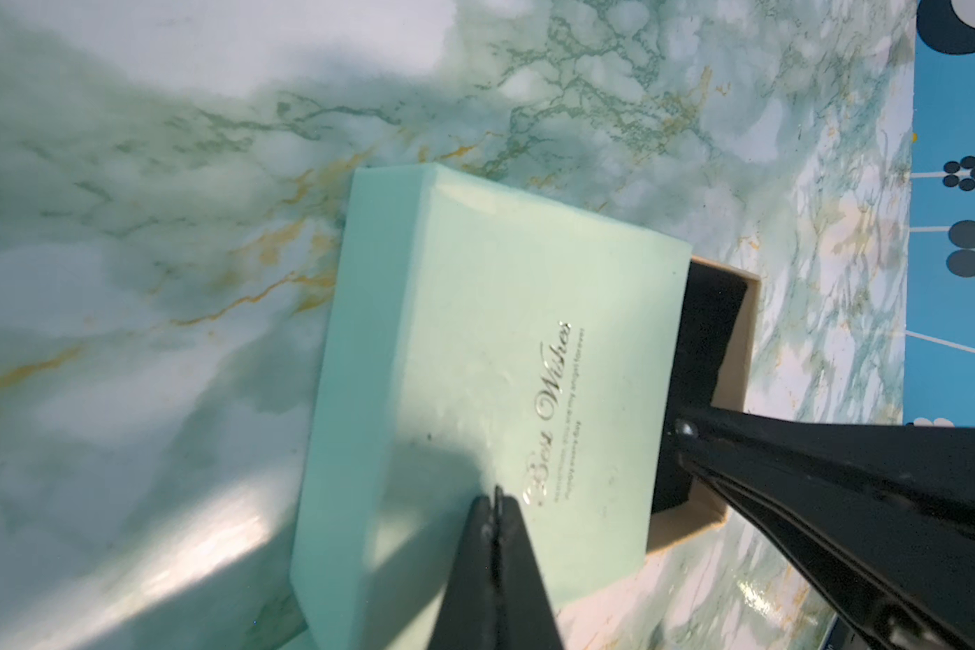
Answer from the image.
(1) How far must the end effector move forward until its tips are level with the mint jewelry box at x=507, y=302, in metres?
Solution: Still 0.022 m.
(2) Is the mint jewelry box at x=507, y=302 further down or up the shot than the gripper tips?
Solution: The mint jewelry box at x=507, y=302 is further up in the shot.
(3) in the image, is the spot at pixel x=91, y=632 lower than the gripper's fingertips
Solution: Yes.
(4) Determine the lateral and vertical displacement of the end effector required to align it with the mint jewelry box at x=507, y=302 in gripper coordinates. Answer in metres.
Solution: Move the gripper 0.006 m right and 0.037 m up.
